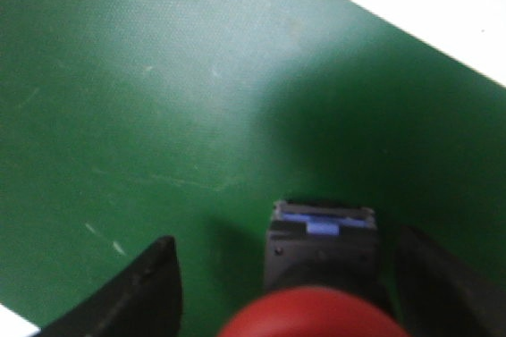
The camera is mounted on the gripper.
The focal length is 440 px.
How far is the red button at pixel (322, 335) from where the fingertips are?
0.041m
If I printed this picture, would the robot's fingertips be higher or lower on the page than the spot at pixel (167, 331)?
higher
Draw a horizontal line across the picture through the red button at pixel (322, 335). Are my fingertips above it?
yes
